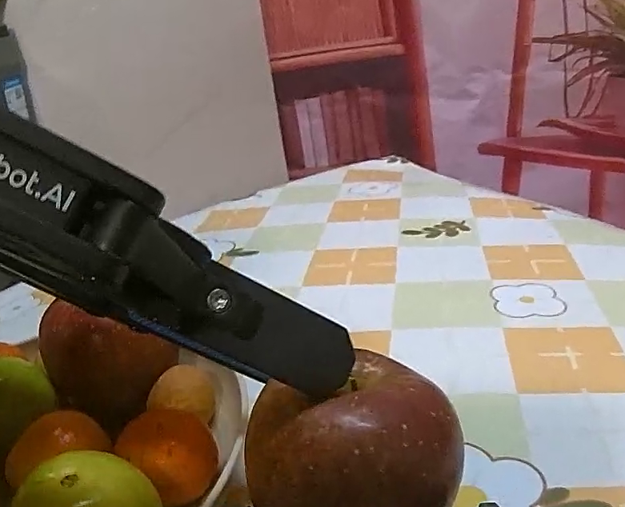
Of the two, the spot at (169, 476) and the red apple located at (98, 361), the one nearest the camera is the spot at (169, 476).
From the look of it, the brownish-red apple located at (354, 465) is 13 cm from the camera.
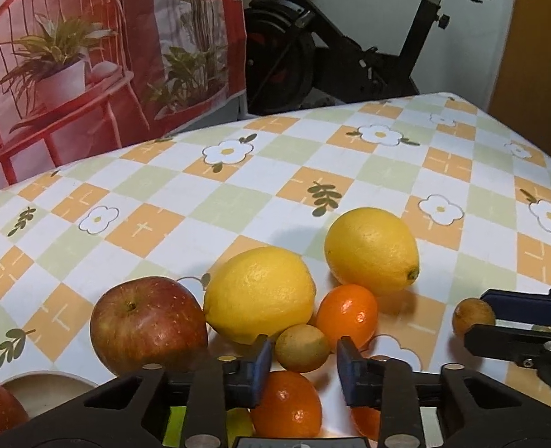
Of the two, the larger red apple located at (148, 325) and the spot at (239, 11), the one nearest the camera is the larger red apple located at (148, 325).
From the look of it, the lemon located at (259, 295) is 17 cm from the camera.
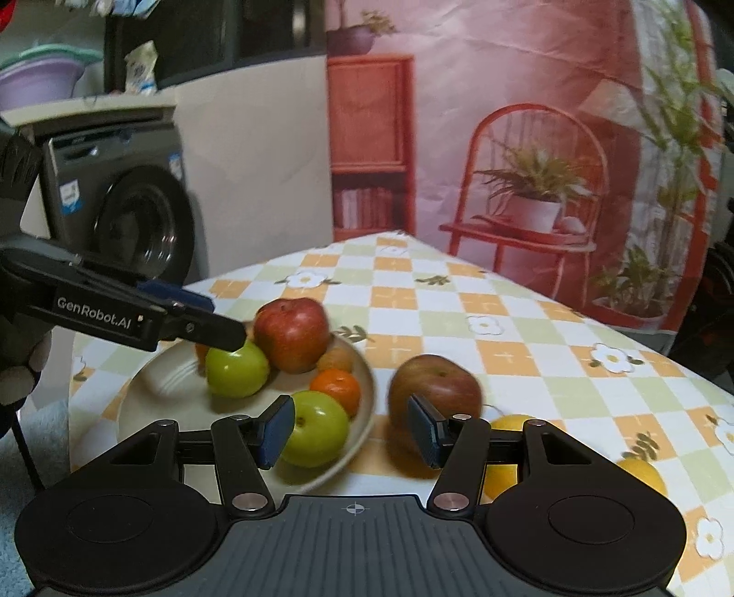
Of the two, the darker red apple located at (436, 384) and the spot at (489, 101), the one nearest the camera is the darker red apple located at (436, 384).
From the look of it, the beige plate located at (152, 395) is 24 cm from the camera.
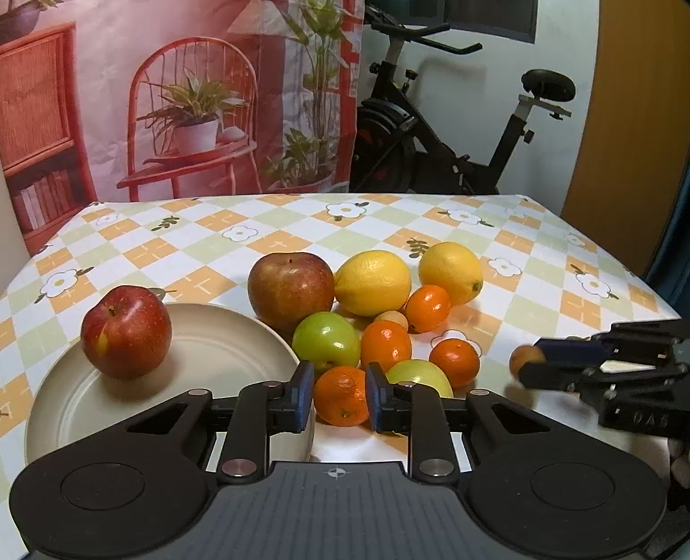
Of the two, the cream plate located at (201, 350) and the spot at (209, 94), the one nearest the camera is the cream plate located at (201, 350).
From the look of it, the red apple located at (125, 331) is 17 cm from the camera.
